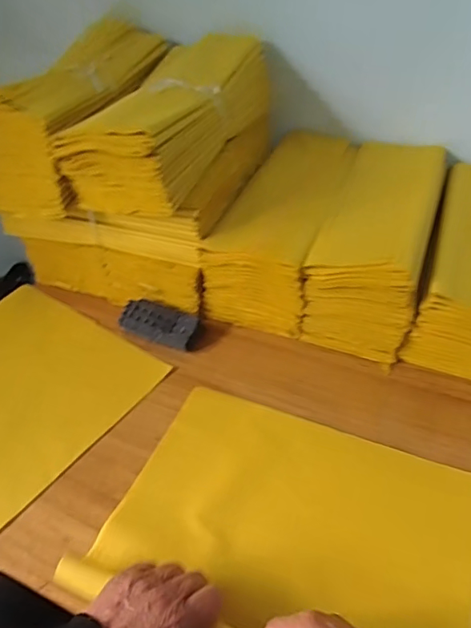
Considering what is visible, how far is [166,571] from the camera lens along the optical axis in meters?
0.392

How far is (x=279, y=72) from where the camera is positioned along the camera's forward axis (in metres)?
0.721

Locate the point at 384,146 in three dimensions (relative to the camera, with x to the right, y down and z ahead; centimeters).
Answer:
(21.6, -24.3, 72.1)

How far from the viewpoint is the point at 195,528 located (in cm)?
46.1

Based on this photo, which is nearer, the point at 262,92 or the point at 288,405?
the point at 288,405

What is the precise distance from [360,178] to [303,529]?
1.504 feet

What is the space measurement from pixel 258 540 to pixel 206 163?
1.385ft

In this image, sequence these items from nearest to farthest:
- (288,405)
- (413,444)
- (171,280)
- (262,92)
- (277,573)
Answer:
1. (277,573)
2. (413,444)
3. (288,405)
4. (171,280)
5. (262,92)

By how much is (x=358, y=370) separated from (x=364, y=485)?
15.1cm

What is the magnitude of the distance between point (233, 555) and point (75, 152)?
45.3 centimetres

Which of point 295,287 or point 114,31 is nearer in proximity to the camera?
point 295,287

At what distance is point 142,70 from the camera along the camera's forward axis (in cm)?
67.5

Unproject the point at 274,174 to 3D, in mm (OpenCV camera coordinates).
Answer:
(55, -199, 707)

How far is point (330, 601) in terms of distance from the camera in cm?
42.4

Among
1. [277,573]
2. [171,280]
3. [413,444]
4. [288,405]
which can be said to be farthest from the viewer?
[171,280]

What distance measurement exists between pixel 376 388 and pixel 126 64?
542mm

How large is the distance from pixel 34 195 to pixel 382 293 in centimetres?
44.3

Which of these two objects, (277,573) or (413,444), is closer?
(277,573)

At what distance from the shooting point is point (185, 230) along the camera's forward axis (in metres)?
0.595

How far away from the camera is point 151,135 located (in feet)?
1.672

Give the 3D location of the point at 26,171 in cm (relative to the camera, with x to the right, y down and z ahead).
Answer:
(-25.6, -17.5, 60.8)

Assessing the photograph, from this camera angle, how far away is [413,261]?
20.80 inches

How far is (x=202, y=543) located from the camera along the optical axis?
451 mm
